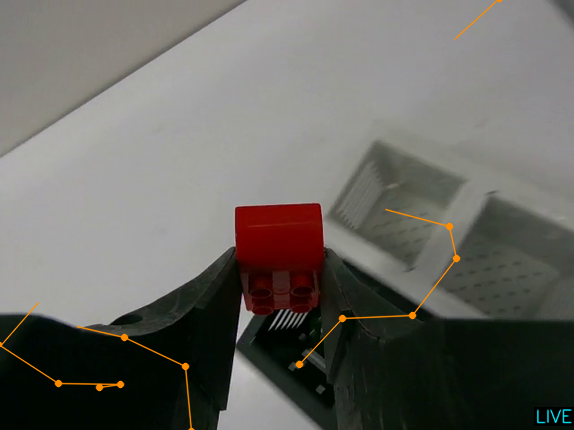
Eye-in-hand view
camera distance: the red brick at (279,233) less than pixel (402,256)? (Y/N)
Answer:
Y
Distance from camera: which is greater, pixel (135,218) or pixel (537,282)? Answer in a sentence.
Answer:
From the camera's viewpoint, the farther of pixel (135,218) and pixel (537,282) is pixel (135,218).
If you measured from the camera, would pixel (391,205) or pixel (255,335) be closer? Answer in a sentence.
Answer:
In this photo, of pixel (391,205) and pixel (255,335), the one closer to the camera is pixel (255,335).
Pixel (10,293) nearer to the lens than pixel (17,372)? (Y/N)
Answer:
N
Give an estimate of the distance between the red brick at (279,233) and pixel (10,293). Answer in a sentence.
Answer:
The red brick at (279,233) and pixel (10,293) sit about 26.5 inches from each other.
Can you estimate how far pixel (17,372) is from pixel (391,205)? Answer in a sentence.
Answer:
Measured point to point, pixel (391,205) and pixel (17,372) are 14.0 inches apart.
